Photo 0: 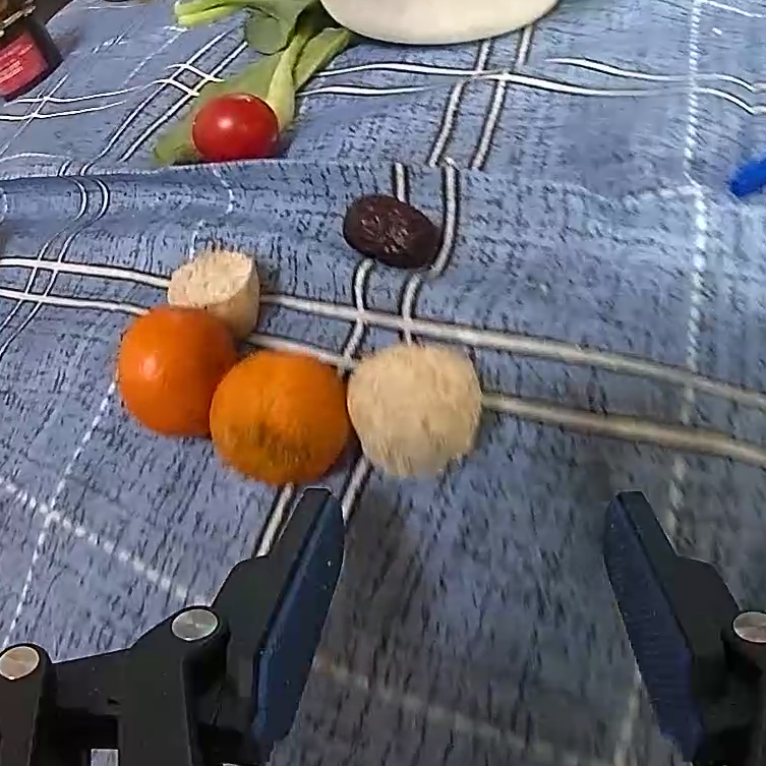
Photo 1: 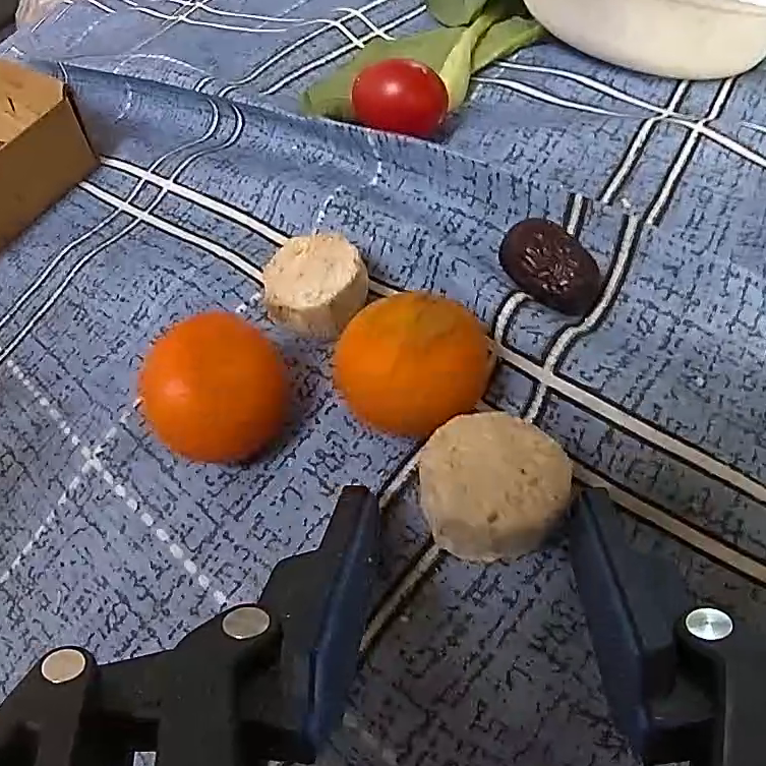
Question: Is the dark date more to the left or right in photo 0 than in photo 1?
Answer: left

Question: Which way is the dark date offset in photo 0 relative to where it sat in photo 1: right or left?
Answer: left

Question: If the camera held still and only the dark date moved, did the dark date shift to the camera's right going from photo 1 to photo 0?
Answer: no

